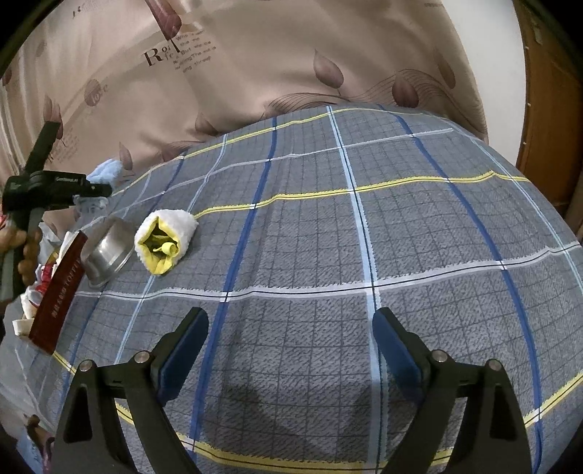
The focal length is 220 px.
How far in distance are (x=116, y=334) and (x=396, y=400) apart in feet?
0.76

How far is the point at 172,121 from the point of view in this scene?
0.40 metres

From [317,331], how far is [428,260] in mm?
87

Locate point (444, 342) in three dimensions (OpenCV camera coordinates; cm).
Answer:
(8.4, 5.2, 9.3)

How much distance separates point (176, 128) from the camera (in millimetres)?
410

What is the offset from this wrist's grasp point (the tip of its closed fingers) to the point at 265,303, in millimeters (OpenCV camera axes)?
(-18, 1, 16)

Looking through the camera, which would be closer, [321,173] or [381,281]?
[381,281]

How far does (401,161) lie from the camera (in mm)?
218

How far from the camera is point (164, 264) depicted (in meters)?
0.19

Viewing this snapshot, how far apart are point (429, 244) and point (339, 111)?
0.984 ft

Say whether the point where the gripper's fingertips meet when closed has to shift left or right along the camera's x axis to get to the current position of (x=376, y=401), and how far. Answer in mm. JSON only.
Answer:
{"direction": "right", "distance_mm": 41}

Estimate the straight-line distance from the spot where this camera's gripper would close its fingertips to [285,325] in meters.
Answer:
0.01

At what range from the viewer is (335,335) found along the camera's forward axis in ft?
0.39

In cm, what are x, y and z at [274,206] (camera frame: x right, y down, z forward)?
(-1.6, -4.0, 22.0)

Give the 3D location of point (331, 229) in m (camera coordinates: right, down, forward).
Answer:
(0.033, -0.015, 0.179)

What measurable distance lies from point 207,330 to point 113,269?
0.23 m

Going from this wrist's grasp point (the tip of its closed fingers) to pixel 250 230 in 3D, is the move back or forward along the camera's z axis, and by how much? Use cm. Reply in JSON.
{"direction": "forward", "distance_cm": 7.5}

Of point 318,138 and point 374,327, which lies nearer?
point 374,327

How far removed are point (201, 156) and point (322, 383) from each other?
1.410 feet

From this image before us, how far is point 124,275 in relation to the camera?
0.715 feet

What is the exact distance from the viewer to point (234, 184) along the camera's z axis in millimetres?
280

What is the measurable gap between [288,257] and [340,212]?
0.202 ft

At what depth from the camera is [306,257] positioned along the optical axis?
0.16 metres

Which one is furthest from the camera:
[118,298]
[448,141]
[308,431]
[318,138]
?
[318,138]

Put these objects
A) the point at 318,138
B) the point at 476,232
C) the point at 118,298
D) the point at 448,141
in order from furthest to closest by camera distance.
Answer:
1. the point at 318,138
2. the point at 448,141
3. the point at 118,298
4. the point at 476,232

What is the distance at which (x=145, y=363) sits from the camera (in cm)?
6.1

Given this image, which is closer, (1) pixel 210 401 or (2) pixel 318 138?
(1) pixel 210 401
